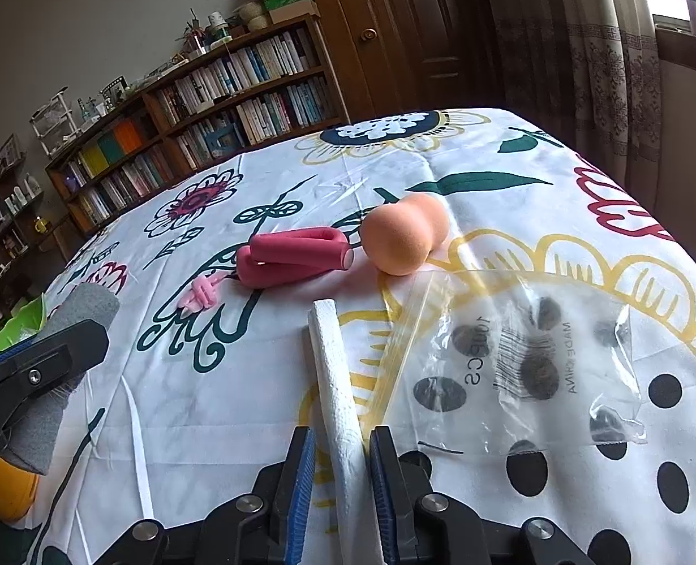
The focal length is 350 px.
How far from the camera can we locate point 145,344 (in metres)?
0.210

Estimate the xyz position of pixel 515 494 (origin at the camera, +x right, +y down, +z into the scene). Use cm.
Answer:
(5.7, 6.8, 9.0)

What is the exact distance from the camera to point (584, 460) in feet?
0.293

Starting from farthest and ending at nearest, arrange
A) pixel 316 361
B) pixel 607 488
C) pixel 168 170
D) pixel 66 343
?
pixel 168 170 > pixel 316 361 > pixel 66 343 > pixel 607 488

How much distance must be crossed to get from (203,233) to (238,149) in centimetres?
140.6

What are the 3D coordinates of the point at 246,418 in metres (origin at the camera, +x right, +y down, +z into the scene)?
(-0.046, 0.060, 0.143)

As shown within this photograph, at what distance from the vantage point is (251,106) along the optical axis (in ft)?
4.630

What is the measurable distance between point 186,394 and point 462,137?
34.9 cm

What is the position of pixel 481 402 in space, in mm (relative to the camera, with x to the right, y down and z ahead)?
(51, 44, 121)

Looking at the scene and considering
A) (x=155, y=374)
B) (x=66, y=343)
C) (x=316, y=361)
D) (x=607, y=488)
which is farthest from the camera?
(x=155, y=374)

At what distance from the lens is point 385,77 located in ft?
4.870

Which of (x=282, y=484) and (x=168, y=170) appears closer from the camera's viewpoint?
(x=282, y=484)

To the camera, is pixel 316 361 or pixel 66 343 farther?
pixel 316 361

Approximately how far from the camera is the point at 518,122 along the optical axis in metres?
0.364

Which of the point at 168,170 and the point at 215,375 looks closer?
the point at 215,375

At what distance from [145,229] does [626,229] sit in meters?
0.508

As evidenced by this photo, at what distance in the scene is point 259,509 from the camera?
6.8 cm

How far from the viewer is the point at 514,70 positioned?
3.977 feet

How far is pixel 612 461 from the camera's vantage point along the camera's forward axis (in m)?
0.084

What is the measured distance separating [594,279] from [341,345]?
0.449ft

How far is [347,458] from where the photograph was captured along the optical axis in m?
0.110

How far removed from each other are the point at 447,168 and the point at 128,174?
185.6cm

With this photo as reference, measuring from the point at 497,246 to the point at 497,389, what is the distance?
0.093m
